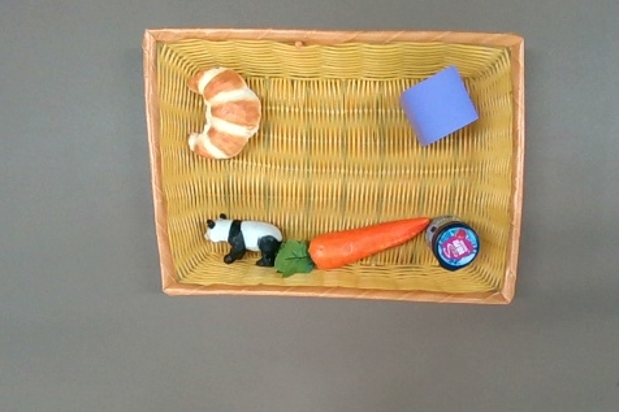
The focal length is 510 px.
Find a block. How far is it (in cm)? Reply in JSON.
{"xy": [438, 107], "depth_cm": 51.9}
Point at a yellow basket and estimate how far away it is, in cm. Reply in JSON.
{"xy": [334, 160], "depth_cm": 59.8}
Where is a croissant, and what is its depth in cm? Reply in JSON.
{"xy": [233, 107], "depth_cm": 54.3}
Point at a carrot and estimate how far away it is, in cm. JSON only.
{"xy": [334, 250], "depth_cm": 58.3}
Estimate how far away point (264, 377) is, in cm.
65.2
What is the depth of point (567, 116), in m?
0.584
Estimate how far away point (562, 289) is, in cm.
62.1
